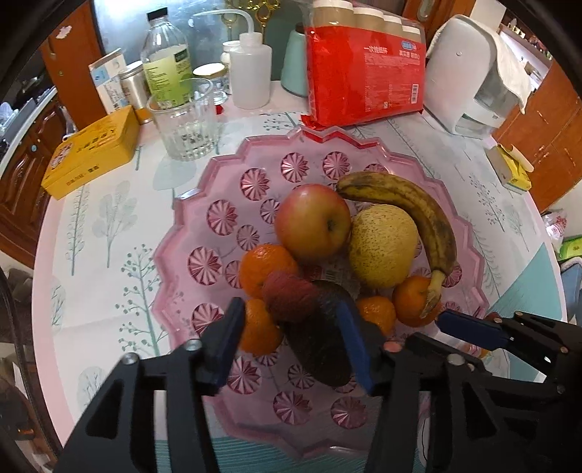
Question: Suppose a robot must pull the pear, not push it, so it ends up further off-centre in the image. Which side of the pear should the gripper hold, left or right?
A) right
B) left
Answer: A

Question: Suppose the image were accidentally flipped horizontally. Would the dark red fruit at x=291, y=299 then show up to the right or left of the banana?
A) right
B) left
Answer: A

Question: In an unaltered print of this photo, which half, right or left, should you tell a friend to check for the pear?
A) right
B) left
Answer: A

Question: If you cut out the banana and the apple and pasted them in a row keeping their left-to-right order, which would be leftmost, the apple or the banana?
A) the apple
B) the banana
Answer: A

